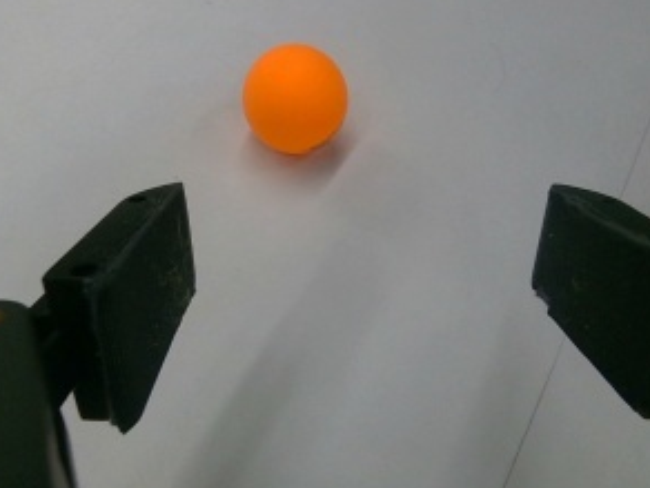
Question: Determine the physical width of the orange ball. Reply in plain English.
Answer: The real-world width of the orange ball is close to 3.7 cm.

